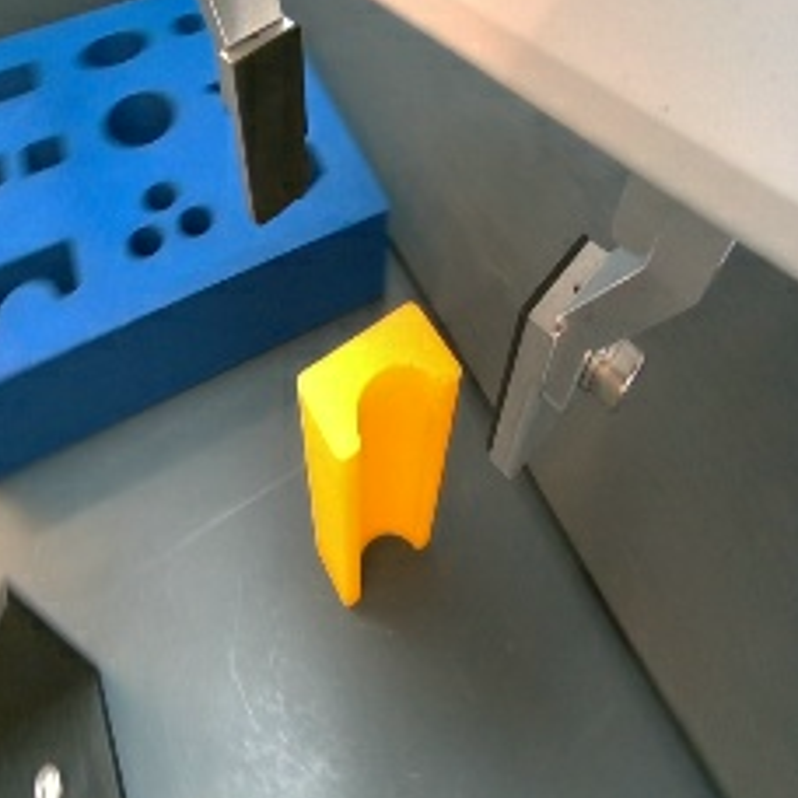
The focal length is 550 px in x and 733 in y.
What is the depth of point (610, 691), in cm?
23.0
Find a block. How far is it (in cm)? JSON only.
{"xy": [92, 253], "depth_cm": 27.4}
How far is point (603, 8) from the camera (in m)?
0.07
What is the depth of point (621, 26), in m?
0.07
